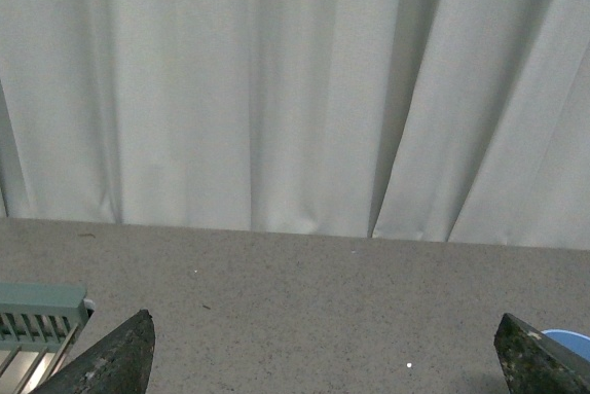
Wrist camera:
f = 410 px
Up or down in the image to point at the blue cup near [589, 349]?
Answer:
In the picture, down.
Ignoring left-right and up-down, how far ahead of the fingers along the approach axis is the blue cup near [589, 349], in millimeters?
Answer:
Roughly 182 mm ahead of the tips.
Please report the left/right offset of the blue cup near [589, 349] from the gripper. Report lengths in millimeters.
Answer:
Approximately 255 mm to the right.
